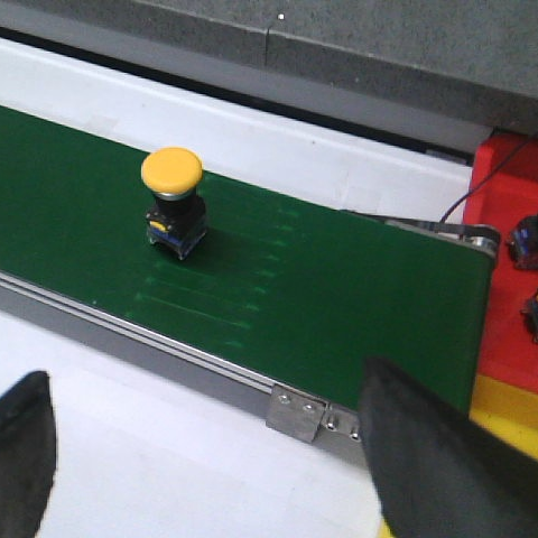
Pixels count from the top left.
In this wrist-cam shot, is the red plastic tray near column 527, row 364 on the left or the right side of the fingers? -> right
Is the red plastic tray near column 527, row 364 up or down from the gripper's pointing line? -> down
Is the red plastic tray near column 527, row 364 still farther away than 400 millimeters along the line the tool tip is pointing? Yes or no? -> no
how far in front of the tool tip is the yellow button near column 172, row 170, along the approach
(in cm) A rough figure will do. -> about 23 centimeters
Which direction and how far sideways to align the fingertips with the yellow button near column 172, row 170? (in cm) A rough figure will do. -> left: 2 centimeters
